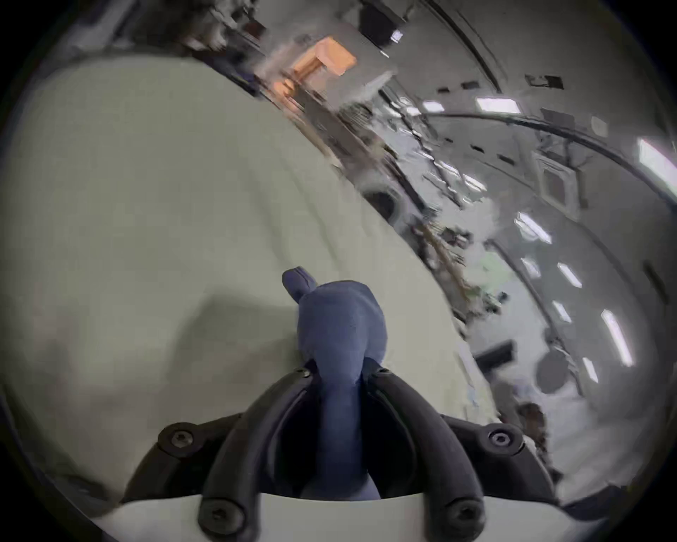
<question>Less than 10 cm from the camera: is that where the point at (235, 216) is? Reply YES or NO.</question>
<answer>NO</answer>
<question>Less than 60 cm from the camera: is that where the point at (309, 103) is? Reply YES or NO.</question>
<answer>NO</answer>
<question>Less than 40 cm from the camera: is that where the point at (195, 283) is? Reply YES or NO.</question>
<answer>YES</answer>
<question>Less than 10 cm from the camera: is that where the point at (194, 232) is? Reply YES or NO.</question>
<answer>NO</answer>
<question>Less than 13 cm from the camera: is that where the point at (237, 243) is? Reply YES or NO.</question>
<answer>NO</answer>
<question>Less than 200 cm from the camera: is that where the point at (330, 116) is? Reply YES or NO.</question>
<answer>YES</answer>
